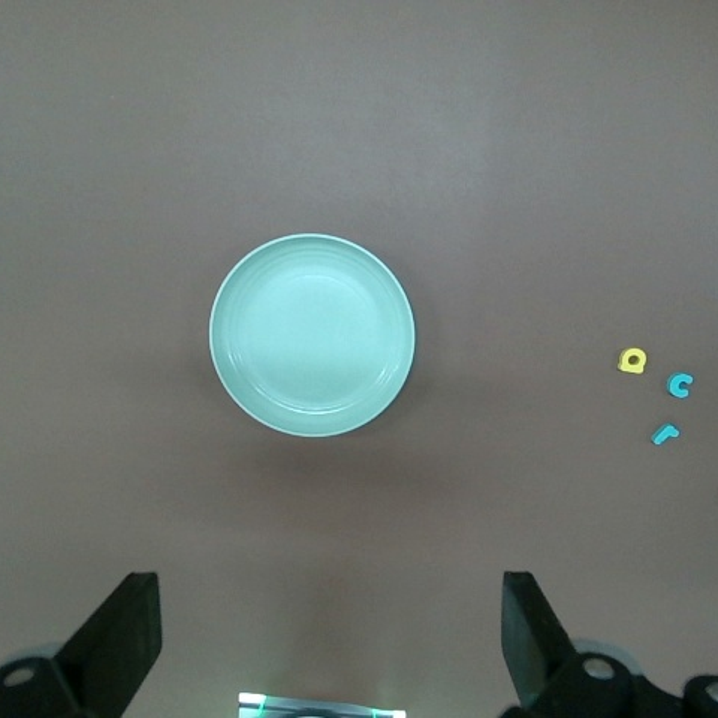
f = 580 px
Could you tell me the width of the green plate? I need it in centimetres. Reply in plain English. Around 19.7 cm across.
Work out how far the green plate is from the camera's viewpoint. I need it in centimetres. Reply in plain English. It's 57.8 cm away.
